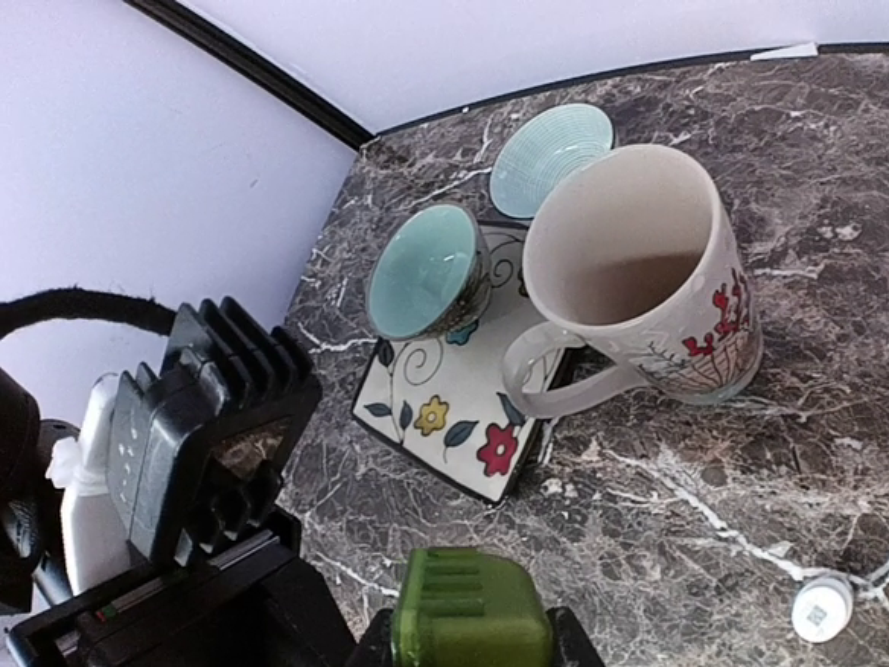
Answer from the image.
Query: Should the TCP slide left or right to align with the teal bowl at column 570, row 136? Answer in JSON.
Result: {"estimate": "right"}
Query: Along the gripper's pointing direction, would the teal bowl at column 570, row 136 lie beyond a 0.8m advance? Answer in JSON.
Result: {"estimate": false}
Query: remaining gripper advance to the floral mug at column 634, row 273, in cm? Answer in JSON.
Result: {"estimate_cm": 20.9}
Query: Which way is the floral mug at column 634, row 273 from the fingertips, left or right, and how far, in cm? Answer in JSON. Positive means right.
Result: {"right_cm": 8.7}
